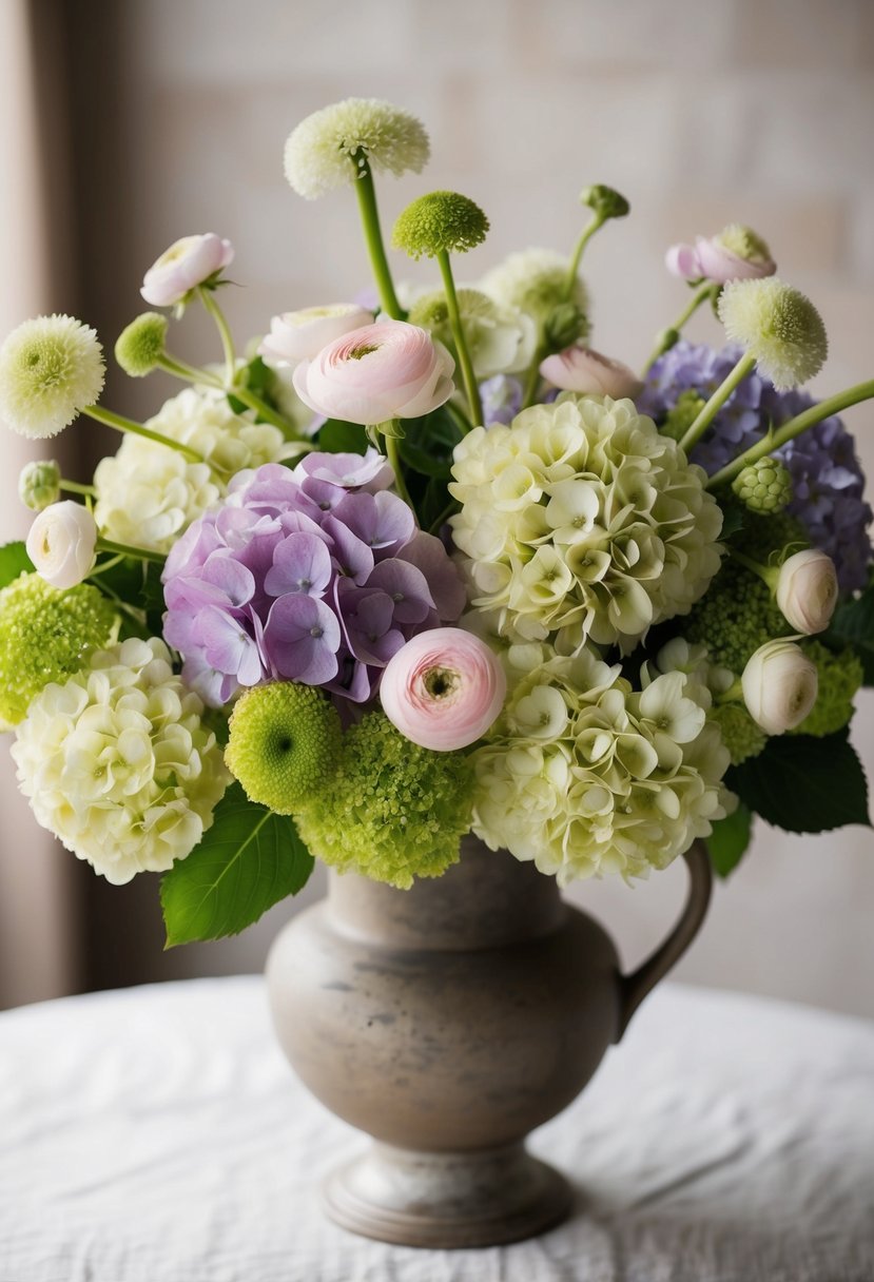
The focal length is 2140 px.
In the real world, how long is the vase foot at (447, 1198) in mm? Return JSON.
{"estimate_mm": 132}
In the real world, how long is the vase neck at (451, 904) in mm? Return JSON.
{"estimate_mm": 118}
Does the white pom flower at (122, 763) fit in 42 millimeters of space side to side? Return JSON.
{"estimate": false}
Judging by the image, how wide do you think the purple petal cluster at (304, 581) is in mm? Return JSON.
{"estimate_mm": 131}
I need the width of the cream hydrangea at (583, 523). (in mm) Return JSON.
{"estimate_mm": 129}
Can I get the width of the rustic stone vase at (455, 1037) in mm? Return JSON.
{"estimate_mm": 208}
